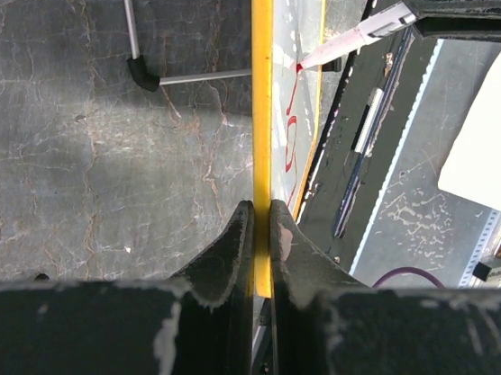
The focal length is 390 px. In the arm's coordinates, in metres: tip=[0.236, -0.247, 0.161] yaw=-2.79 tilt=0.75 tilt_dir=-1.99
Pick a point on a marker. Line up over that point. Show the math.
Marker: pixel (395, 17)
Spot straight below the gripper: (142, 120)
Offset right in the image ≈ 0.061 m
Offset up in the image ≈ 0.068 m
Image right, in the arm's axes = (cos(yaw), sin(yaw)) = (cos(-2.79), sin(-2.79)) = (-0.939, -0.344)
Image up, in the arm's axes = (-sin(yaw), cos(yaw)) = (0.344, -0.939)
Move = offset right * image right + offset up * image up = 0.061 * (-0.939, -0.344) + 0.068 * (0.344, -0.939) = (-0.034, -0.085) m
New position = tip + move = (0.236, -0.247) + (-0.034, -0.085) = (0.202, -0.332) m
Distance to move = sqrt((-0.034)^2 + (-0.085)^2) = 0.092 m
Lined up before the move (within 0.02 m)? 0.092 >= 0.02, so no
